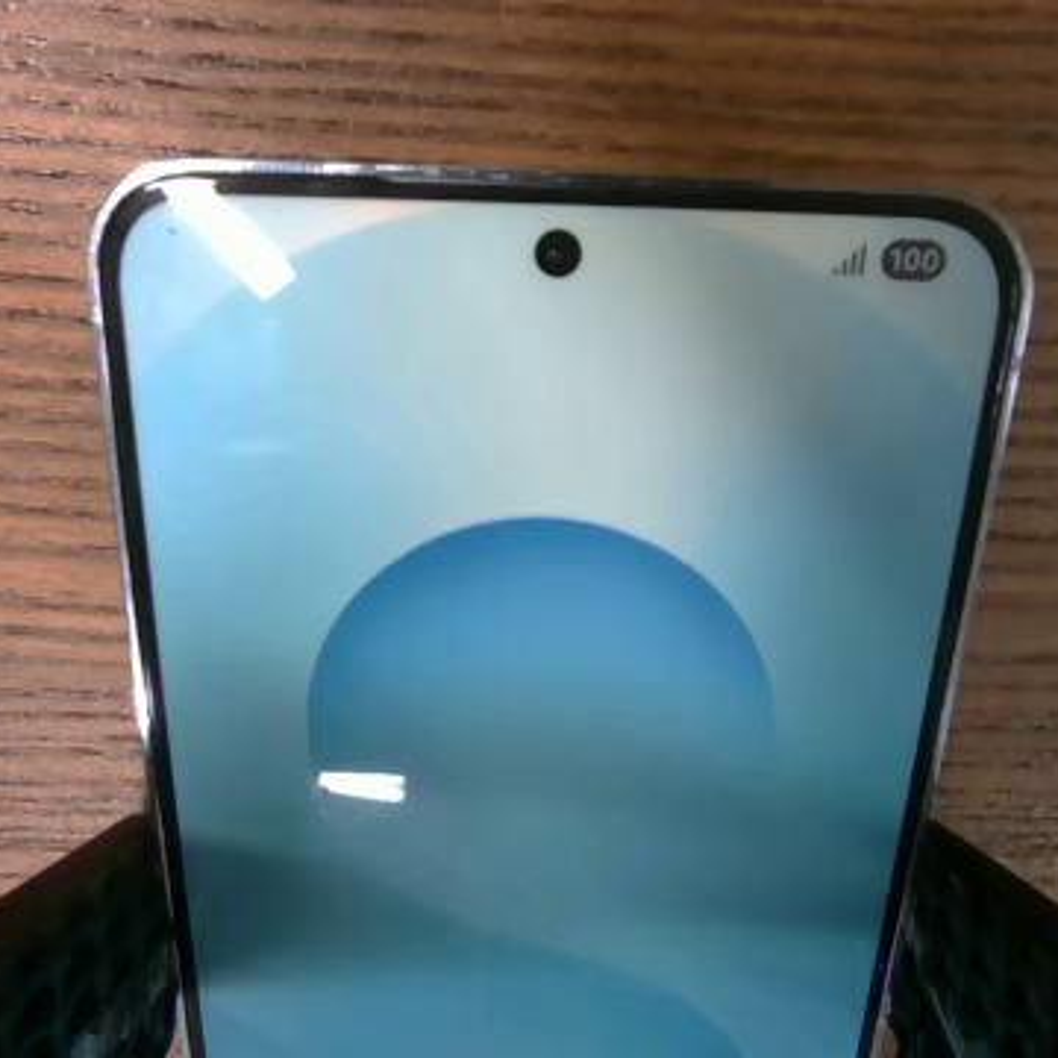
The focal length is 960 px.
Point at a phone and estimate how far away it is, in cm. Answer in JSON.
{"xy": [556, 427], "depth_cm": 7.1}
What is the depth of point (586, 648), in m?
0.078
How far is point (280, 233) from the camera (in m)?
0.066
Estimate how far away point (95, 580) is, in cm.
8.8
